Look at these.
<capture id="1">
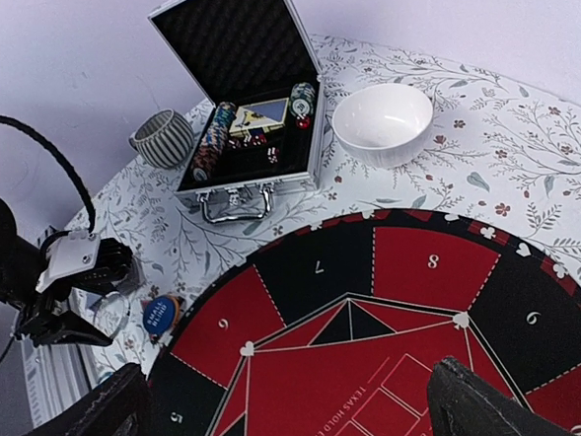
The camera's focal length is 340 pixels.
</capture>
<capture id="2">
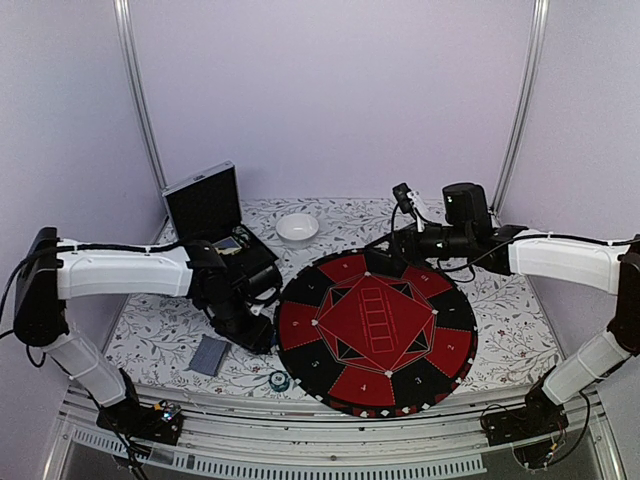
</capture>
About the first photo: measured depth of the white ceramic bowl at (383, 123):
39.1 centimetres
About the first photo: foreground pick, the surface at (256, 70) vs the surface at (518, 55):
the surface at (518, 55)
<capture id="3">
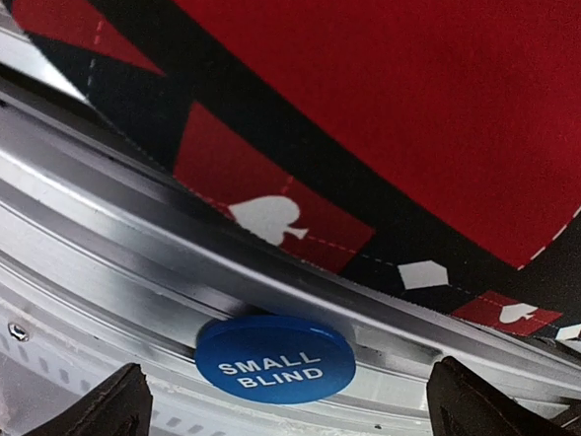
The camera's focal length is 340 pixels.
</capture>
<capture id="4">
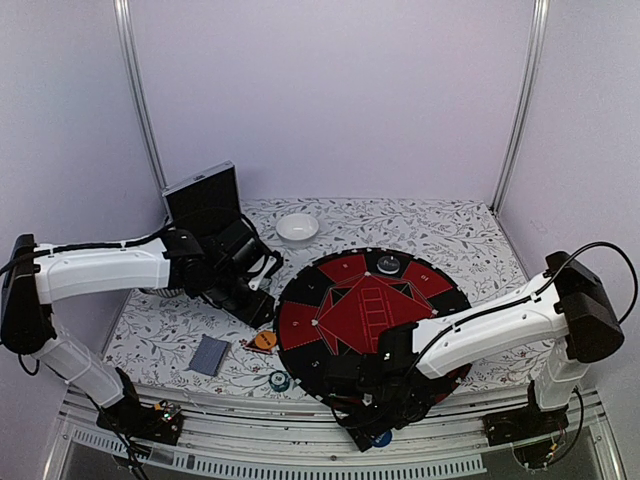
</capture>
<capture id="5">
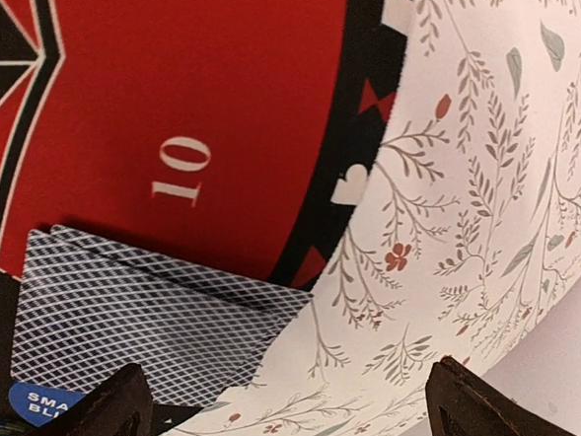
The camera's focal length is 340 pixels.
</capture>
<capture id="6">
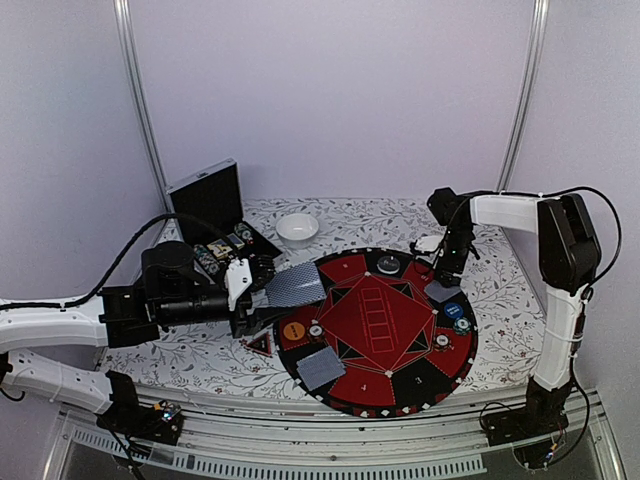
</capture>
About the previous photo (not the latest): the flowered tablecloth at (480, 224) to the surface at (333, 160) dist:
9.6 centimetres
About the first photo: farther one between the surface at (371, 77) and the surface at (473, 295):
the surface at (371, 77)
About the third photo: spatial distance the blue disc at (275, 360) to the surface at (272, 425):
6.1 centimetres
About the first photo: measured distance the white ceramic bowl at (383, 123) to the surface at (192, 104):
51.0 centimetres
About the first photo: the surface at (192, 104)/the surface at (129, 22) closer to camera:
the surface at (129, 22)
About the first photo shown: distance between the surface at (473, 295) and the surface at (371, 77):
39.1 centimetres
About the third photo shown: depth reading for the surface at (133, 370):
8.7 centimetres
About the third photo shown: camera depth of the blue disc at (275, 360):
9.0 centimetres
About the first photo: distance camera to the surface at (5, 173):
52.9 centimetres
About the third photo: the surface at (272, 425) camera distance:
12.6 centimetres
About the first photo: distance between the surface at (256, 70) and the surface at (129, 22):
32.7 centimetres
